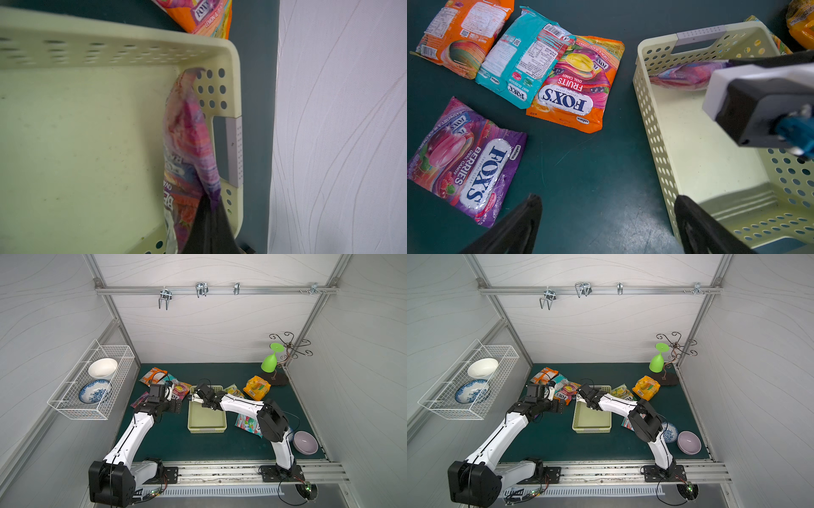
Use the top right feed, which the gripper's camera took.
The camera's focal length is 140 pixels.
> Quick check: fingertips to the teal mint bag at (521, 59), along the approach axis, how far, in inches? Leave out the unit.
8.1
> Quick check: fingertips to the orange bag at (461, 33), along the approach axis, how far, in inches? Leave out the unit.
9.5
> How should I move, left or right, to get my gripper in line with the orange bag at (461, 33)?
left
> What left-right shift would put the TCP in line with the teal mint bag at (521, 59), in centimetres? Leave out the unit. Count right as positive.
-15.1
